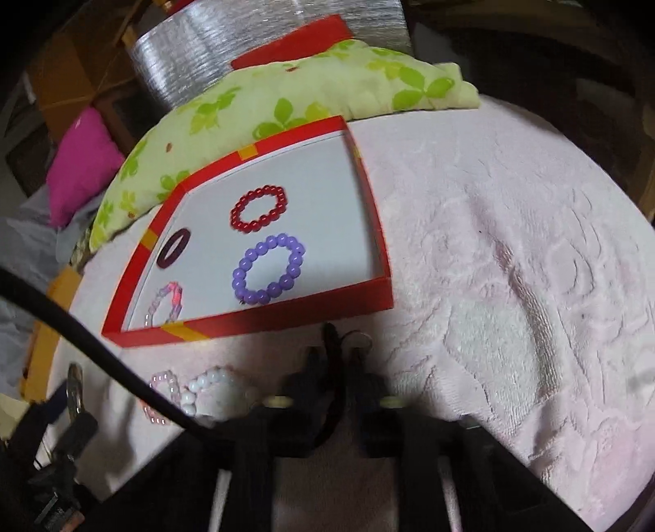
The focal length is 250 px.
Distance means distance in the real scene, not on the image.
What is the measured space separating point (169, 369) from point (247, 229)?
0.134 m

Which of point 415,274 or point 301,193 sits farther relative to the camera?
point 301,193

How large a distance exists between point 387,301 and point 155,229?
30.4 cm

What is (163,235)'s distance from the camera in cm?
27.6

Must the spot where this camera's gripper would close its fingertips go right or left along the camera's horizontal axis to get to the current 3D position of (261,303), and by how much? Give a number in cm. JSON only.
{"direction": "left", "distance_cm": 4.7}

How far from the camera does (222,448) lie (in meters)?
0.062

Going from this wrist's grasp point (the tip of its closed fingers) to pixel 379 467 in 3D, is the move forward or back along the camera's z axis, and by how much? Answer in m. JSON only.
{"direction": "back", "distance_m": 0.034}

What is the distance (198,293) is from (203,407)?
0.310 ft

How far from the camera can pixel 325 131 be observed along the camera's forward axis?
281 mm

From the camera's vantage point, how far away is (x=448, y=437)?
6.5cm

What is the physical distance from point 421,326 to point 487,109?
16.83 inches

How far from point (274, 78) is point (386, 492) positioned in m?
0.487

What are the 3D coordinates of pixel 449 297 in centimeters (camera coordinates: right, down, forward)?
(6.8, 0.5, 13.5)

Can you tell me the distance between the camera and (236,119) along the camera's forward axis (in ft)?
1.019

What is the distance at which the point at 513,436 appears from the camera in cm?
8.1

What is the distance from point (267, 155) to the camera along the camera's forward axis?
300mm

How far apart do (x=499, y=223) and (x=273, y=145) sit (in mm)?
286

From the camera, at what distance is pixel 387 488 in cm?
8.8

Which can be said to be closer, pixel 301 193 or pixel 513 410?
pixel 513 410

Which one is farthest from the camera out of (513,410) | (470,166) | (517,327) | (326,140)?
(326,140)

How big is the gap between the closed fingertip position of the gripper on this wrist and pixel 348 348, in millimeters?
10

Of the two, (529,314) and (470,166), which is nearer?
(529,314)

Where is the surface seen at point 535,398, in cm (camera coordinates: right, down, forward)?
(10.2, 5.5, 8.7)

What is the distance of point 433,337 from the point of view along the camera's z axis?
12.4 centimetres

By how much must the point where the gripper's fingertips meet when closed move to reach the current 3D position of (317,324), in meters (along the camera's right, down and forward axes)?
(-0.010, -0.015, 0.017)

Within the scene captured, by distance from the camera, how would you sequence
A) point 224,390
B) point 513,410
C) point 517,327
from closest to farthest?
point 513,410, point 517,327, point 224,390

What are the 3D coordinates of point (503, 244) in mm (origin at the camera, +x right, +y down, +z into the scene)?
(119, -31, 144)
